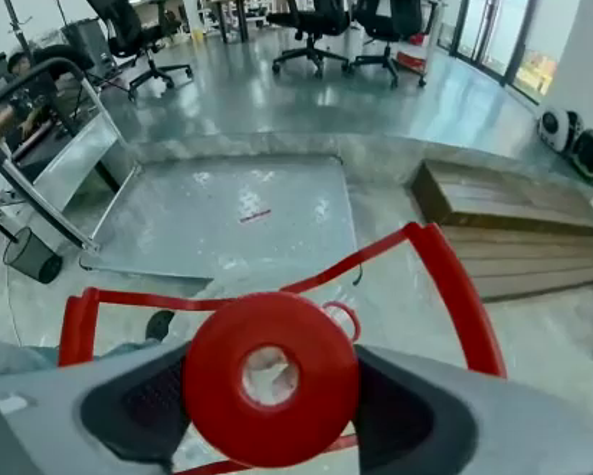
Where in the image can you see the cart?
(43,131)

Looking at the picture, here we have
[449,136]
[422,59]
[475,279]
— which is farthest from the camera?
[422,59]

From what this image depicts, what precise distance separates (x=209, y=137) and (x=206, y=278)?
64.9 cm

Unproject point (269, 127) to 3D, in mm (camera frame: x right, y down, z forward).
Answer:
(-110, -481, 880)

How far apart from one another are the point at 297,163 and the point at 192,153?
1.662ft

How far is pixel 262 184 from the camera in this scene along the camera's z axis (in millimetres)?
802

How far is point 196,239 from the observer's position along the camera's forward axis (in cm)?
66.8

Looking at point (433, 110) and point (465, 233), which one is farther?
point (433, 110)

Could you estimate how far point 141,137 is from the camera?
34.12 inches

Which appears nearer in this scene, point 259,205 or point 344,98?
point 259,205

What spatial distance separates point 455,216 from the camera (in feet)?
2.634

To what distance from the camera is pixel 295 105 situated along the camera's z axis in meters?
0.982

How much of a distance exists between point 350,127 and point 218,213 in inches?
26.71

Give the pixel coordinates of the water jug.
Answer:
(451, 285)

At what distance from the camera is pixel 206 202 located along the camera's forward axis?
75.4cm

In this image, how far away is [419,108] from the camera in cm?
106.9

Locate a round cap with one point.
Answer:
(274, 356)

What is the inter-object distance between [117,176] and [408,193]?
1626 mm

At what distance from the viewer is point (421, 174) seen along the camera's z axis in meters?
0.993

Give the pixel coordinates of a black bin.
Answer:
[33, 254]

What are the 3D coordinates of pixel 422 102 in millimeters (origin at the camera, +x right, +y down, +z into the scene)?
(783, -811, 1118)
